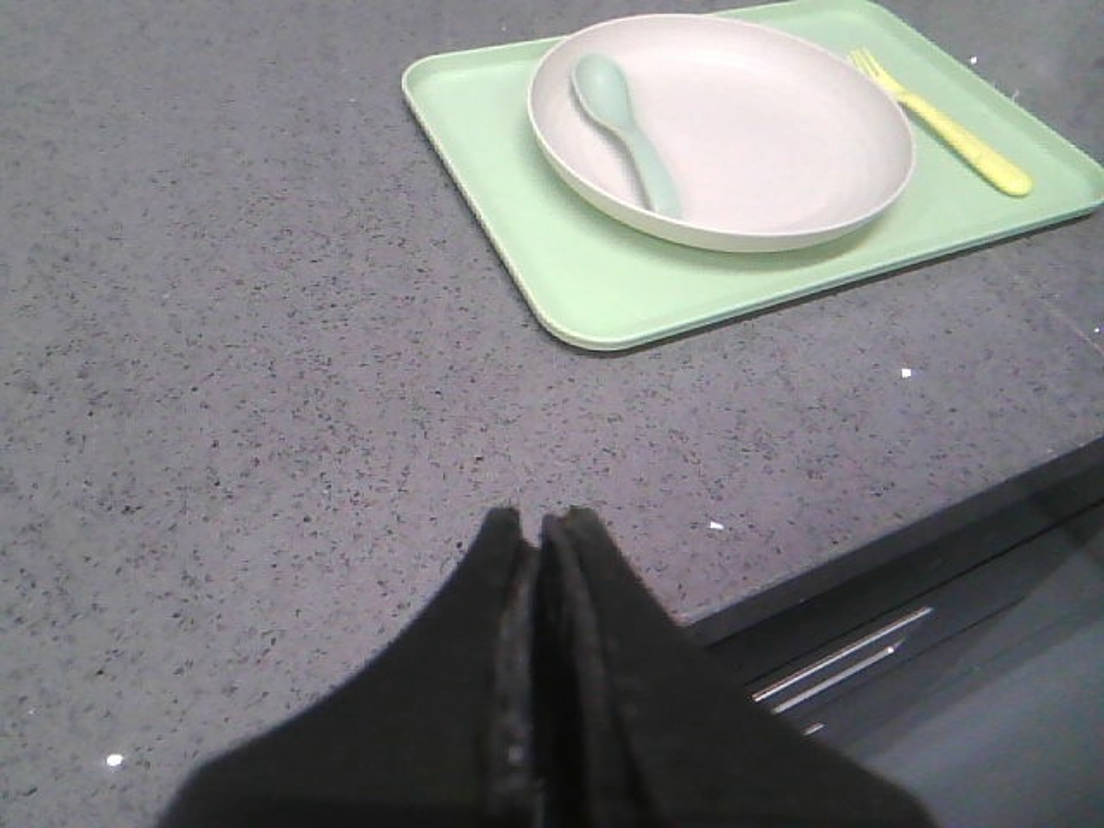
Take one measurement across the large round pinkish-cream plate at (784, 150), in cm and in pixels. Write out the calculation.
Real size ≈ 21.5 cm
Edges: (530, 93), (909, 174)
Apparent size = √((909 − 530)² + (174 − 93)²) = 388 px
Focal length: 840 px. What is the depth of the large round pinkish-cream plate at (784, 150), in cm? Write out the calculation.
Distance = focal length × real size / apparent size = 840 × 21.5 / 388 = 46.5 cm
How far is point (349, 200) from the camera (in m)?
0.458
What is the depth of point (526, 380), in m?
0.384
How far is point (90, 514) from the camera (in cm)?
32.3
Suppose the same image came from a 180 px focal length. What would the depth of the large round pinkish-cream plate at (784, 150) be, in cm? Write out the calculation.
Distance = focal length × real size / apparent size = 180 × 21.5 / 388 = 10.0 cm
